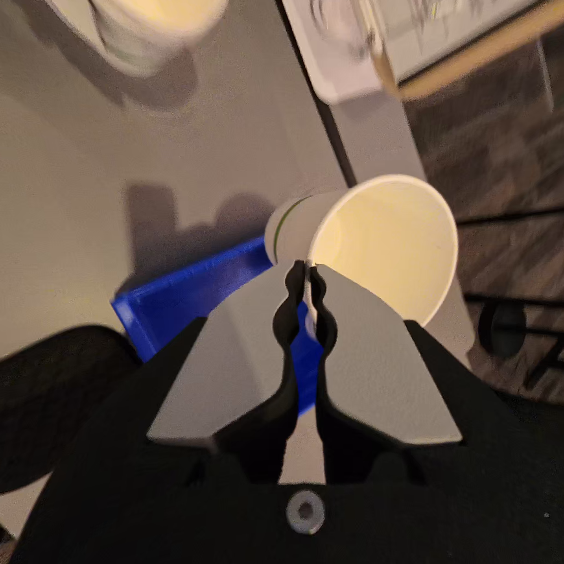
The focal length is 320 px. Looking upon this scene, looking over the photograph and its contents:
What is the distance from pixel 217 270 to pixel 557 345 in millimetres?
2751

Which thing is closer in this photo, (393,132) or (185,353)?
(185,353)

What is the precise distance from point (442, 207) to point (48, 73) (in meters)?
0.422

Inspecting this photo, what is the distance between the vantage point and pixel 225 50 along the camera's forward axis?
17.04 inches

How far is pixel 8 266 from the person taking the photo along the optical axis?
1.146ft

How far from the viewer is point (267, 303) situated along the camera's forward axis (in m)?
0.100

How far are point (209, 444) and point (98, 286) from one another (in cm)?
37.3

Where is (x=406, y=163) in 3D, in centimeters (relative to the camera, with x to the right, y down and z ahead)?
(23.1, -21.6, 57.0)

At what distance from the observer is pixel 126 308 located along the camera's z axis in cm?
34.5

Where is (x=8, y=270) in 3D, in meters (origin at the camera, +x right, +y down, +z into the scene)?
(-0.276, -0.011, 0.350)

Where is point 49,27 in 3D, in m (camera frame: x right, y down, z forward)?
(-0.238, -0.263, 0.360)

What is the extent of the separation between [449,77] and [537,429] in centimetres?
97.5

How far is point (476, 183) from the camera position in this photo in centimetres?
172.6

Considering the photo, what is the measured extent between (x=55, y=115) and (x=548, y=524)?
0.473 m

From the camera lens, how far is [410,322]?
9.1cm

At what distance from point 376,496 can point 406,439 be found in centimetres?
1.5

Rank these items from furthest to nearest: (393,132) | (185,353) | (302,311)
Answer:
1. (393,132)
2. (302,311)
3. (185,353)

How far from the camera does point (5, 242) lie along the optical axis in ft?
1.142

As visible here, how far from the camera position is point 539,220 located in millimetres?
2014

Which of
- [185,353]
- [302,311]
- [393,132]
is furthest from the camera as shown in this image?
[393,132]

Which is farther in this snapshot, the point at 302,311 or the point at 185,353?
the point at 302,311

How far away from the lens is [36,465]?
34.5 centimetres
